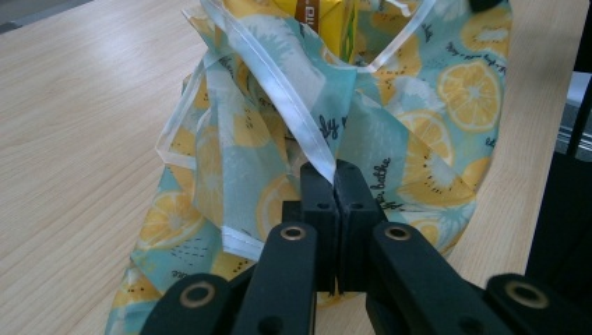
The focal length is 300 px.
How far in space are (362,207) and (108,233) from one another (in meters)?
0.18

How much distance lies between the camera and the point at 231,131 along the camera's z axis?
0.379 feet

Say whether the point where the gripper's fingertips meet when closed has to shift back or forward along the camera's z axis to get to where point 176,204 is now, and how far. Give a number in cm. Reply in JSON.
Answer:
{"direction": "forward", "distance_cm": 7.1}

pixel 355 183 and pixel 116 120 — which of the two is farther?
pixel 116 120

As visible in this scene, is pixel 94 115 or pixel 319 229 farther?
pixel 94 115

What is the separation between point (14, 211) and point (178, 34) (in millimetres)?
259

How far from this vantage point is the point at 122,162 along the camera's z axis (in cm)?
23.4

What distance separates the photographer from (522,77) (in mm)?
284

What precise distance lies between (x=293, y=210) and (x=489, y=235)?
0.511 feet

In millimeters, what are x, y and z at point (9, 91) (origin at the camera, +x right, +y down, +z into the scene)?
(-290, -77, 304)

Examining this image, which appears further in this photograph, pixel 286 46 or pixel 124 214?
pixel 124 214

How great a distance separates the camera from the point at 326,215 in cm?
7.9

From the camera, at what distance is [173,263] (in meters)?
0.16

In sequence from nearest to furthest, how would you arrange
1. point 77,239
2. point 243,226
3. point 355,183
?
point 355,183, point 243,226, point 77,239

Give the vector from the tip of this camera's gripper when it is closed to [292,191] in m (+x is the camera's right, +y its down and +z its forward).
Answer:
(-0.011, 0.002, 0.006)

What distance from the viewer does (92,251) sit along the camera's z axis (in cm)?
18.6

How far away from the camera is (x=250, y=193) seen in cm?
11.4

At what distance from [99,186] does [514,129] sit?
0.32 m

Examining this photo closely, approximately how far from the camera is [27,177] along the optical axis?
22.8cm

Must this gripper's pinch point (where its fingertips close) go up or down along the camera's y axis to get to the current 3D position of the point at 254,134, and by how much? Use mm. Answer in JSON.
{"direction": "up", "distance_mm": 20}

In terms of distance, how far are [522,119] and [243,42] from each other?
254 mm

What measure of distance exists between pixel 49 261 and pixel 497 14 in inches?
12.89

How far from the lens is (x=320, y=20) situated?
0.16 meters

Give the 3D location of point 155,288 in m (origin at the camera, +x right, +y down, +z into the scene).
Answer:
(-0.072, 0.061, 0.154)

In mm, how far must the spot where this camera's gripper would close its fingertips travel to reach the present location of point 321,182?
19

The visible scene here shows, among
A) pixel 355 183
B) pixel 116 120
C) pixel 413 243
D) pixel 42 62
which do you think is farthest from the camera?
pixel 42 62

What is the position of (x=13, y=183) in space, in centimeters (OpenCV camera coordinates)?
(-21.1, 1.2, 22.5)
